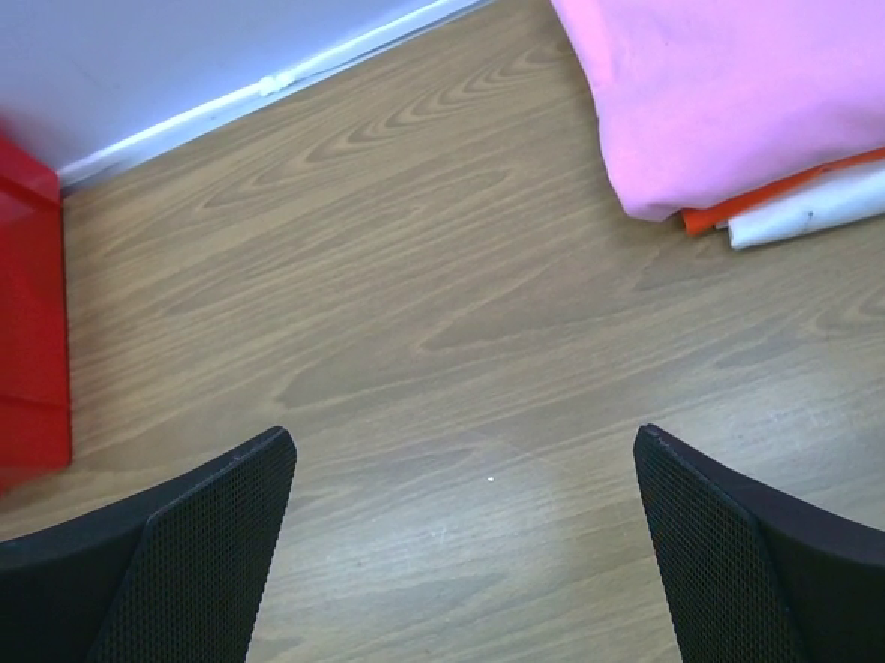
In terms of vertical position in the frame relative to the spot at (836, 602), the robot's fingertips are further up.
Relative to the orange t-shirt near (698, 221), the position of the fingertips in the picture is lower.
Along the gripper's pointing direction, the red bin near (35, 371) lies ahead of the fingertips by 18 centimetres.
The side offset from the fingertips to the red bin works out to 31 centimetres to the left.
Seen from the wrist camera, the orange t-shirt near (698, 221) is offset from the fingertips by 13 centimetres to the right.
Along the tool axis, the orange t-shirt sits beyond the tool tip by 19 centimetres.
